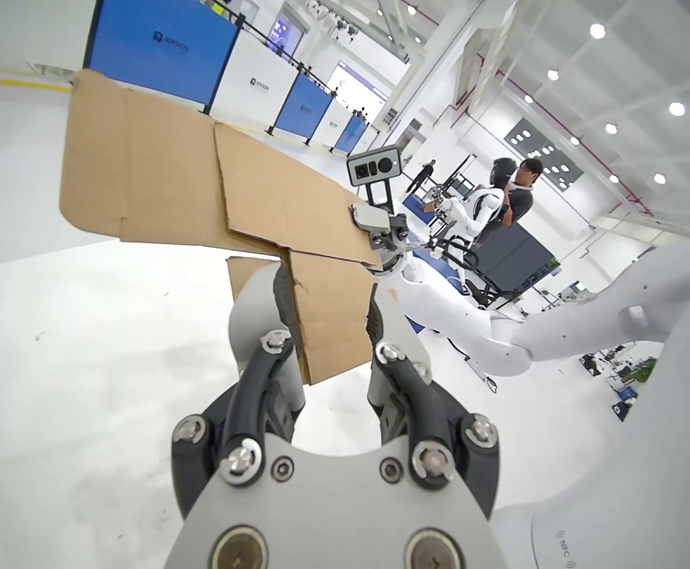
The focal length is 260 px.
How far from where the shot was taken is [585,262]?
5.95 metres

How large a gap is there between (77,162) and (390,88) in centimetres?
774.0

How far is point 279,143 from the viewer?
13.283 ft

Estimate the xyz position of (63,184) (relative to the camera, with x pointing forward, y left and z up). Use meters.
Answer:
(0.082, 0.094, 0.037)

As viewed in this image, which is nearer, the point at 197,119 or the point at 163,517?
the point at 197,119

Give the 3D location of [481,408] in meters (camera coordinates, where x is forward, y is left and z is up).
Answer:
(2.248, -1.298, -1.039)

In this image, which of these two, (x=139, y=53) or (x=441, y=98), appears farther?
(x=441, y=98)

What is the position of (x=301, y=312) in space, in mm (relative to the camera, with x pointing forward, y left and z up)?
(147, 20, -12)

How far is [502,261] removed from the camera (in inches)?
199.09

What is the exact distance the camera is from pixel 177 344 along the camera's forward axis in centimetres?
39.6

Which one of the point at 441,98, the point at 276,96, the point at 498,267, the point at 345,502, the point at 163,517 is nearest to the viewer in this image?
the point at 345,502

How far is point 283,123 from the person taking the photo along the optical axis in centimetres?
412.3

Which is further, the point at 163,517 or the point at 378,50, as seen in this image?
the point at 378,50

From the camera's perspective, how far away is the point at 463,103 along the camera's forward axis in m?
6.87

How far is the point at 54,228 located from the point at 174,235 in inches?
59.73

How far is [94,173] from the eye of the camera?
0.09 metres

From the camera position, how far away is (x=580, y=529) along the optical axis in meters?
0.23

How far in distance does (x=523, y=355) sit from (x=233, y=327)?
0.53m

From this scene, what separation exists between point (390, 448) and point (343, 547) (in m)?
0.02

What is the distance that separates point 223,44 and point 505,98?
755.7 cm

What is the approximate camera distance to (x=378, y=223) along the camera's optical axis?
0.799ft

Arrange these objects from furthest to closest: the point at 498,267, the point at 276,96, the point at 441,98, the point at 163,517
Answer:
the point at 441,98, the point at 498,267, the point at 276,96, the point at 163,517
